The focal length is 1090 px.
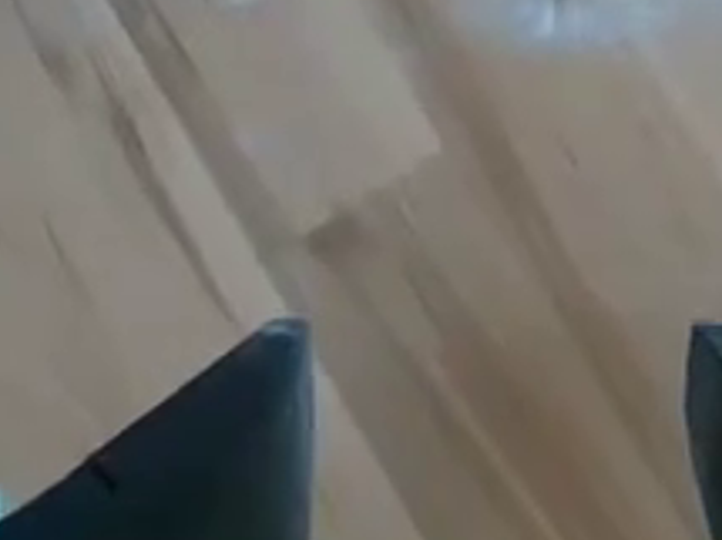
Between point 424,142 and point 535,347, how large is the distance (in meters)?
0.046

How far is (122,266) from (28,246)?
0.065 ft

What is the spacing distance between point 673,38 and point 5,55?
0.139 m

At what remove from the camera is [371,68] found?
222mm

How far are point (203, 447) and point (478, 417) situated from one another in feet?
0.454

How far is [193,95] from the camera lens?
0.735ft

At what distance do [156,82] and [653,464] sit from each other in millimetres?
125

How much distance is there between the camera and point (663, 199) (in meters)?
0.214

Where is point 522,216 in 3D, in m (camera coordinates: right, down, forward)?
(0.032, -0.011, 0.216)

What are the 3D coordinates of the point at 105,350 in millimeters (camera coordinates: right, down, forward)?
(-50, 15, 220)

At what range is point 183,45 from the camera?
225mm

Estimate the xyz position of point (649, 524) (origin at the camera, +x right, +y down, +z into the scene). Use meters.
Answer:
(0.055, 0.048, 0.208)

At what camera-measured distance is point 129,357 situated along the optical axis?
0.720ft

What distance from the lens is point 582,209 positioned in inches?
8.49

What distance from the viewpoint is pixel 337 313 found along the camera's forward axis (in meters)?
0.217

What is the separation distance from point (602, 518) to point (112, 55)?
135 millimetres

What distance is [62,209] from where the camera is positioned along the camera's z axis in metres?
0.224

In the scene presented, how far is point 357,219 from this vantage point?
21.9cm
